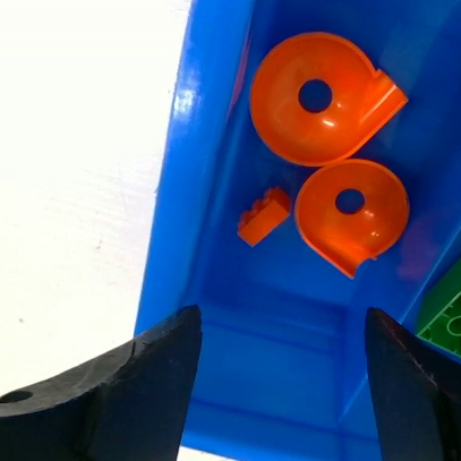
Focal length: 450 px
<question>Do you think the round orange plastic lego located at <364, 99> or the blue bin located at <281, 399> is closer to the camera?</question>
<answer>round orange plastic lego</answer>
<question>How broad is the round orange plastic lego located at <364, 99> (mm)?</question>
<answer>47</answer>
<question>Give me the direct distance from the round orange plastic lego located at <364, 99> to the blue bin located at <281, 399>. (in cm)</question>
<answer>13.3</answer>
